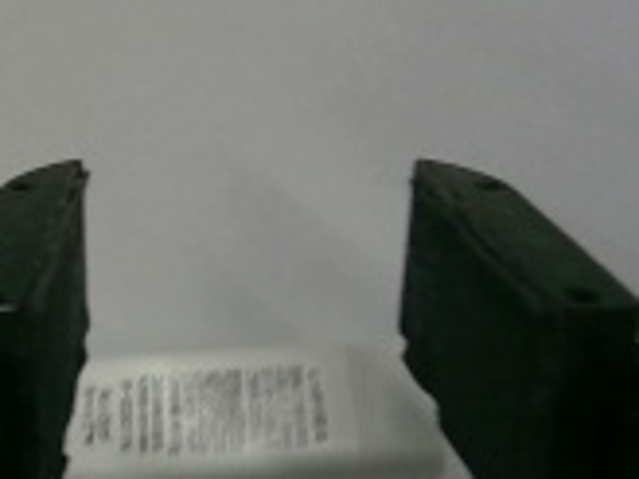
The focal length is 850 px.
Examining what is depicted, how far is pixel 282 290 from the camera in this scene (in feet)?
0.51

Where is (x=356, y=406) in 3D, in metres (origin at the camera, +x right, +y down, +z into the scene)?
(0.005, 0.024, 0.127)

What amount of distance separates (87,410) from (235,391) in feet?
0.07

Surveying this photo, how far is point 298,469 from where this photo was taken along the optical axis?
125 millimetres

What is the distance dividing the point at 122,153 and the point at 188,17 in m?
0.04

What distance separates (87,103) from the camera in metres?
0.17

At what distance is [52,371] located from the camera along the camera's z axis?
77 mm

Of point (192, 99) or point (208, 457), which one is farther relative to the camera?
point (192, 99)

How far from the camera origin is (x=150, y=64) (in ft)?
0.58

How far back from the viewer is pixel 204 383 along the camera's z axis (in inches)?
4.97

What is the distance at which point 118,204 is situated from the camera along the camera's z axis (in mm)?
162

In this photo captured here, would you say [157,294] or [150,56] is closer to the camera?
[157,294]

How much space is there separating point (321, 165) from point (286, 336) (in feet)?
0.12

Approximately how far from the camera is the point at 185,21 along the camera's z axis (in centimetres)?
18.3

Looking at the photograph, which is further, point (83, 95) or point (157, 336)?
point (83, 95)

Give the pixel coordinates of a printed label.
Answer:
(235, 422)

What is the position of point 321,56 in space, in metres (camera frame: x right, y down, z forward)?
(0.000, -0.039, 0.180)

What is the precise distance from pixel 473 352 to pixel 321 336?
6.6 cm
